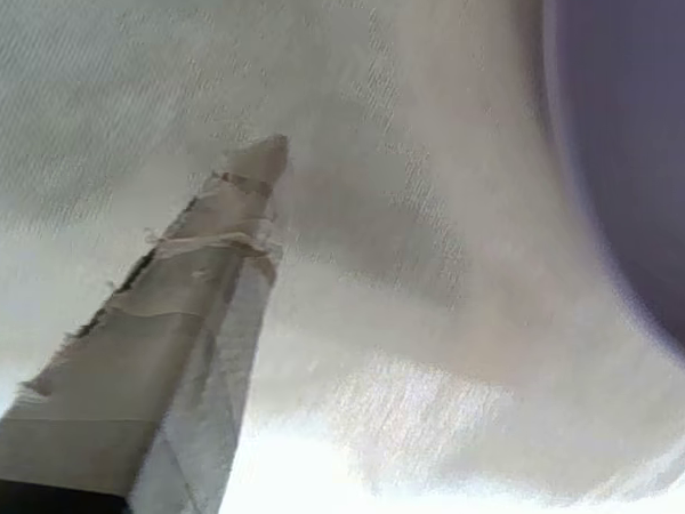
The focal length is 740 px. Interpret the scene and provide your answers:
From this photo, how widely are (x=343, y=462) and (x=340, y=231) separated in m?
0.085

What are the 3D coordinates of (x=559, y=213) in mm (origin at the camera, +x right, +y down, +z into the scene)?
(52, -10, 169)

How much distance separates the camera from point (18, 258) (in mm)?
161

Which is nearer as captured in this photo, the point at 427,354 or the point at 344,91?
the point at 344,91

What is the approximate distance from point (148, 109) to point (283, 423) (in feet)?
0.321

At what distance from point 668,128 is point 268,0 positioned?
0.326ft

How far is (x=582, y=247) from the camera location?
0.567 ft

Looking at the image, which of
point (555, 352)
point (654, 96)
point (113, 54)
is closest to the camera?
point (113, 54)

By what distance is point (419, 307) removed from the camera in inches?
7.40

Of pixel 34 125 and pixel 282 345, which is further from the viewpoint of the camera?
pixel 282 345

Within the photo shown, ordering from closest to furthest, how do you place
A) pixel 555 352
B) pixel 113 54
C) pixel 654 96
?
pixel 113 54
pixel 654 96
pixel 555 352

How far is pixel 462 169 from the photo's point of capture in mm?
167

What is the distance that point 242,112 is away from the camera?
15.6 cm

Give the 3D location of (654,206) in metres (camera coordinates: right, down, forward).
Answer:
(0.079, -0.013, 0.175)

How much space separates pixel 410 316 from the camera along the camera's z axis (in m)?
0.189

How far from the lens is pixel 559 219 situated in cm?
17.0

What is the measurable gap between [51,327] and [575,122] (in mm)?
122

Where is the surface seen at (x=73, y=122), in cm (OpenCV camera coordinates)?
(-4.9, -2.5, 14.8)

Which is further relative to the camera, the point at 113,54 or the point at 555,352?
the point at 555,352

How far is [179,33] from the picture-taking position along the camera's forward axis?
0.147 m

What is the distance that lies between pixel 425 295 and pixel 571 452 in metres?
0.089

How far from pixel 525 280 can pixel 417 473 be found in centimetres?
8.1

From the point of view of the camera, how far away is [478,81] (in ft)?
0.514
